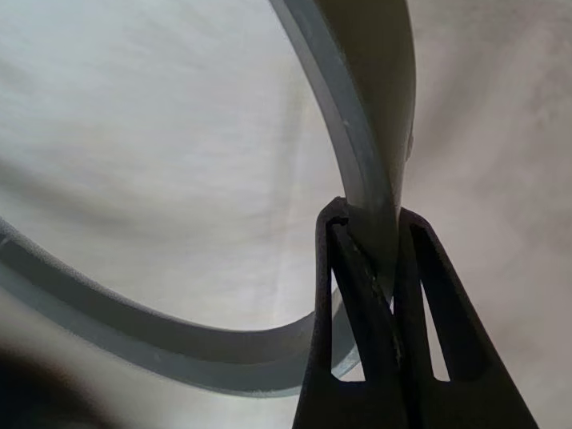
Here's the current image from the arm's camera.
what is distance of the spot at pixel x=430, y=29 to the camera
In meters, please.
0.182 m.

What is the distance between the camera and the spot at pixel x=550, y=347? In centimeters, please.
36.3 cm.

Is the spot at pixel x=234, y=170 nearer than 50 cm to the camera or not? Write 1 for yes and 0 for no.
1

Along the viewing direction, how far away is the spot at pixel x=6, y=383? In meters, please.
0.446 m.

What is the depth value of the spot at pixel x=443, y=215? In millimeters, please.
264 mm.

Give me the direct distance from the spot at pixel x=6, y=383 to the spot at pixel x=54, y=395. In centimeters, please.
4.4 cm.

